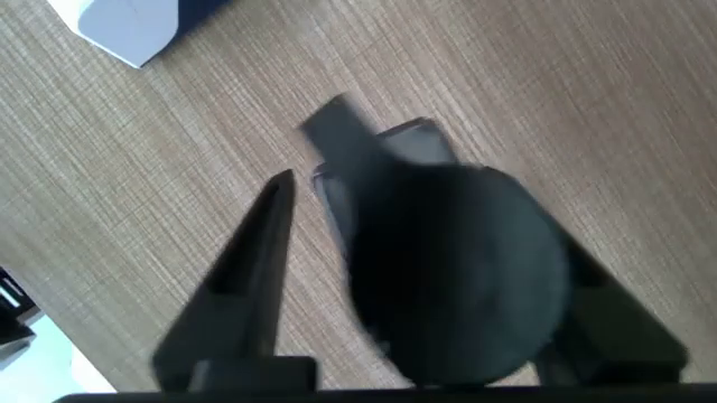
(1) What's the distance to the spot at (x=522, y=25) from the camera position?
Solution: about 16.5 centimeters
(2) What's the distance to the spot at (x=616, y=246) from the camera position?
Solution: about 17.9 centimeters
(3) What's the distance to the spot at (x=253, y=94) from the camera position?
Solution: about 16.5 centimeters
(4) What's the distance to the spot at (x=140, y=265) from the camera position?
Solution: about 17.3 centimeters
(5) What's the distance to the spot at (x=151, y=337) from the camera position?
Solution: about 17.7 centimeters
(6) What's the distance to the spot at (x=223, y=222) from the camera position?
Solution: about 17.1 centimeters
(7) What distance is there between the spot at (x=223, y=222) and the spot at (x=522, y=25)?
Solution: about 16.4 centimeters
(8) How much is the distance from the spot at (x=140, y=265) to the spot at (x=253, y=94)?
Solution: about 9.7 centimeters
